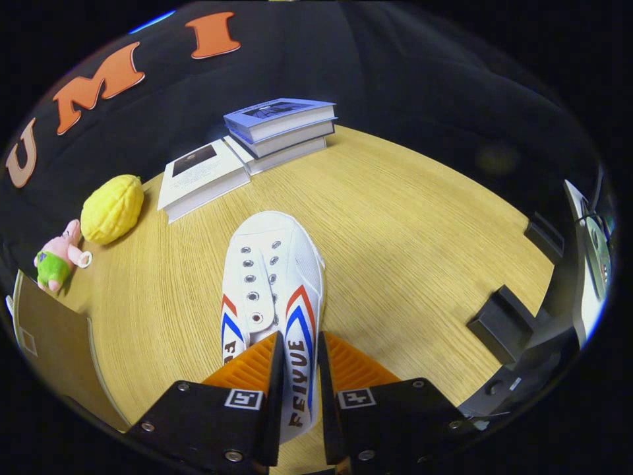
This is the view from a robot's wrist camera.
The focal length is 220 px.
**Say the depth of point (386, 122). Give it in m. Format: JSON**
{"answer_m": 0.717}

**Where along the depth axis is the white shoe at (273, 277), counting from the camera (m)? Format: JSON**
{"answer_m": 0.148}

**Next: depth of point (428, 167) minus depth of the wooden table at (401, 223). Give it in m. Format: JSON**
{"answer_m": 0.078}

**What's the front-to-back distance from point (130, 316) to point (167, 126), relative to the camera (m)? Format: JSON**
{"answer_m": 0.290}

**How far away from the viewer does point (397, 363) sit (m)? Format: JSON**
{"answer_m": 0.117}

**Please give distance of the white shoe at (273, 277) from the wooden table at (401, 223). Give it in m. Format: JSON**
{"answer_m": 0.143}

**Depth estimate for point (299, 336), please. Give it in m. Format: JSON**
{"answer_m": 0.114}

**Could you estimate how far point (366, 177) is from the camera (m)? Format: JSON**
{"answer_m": 0.285}

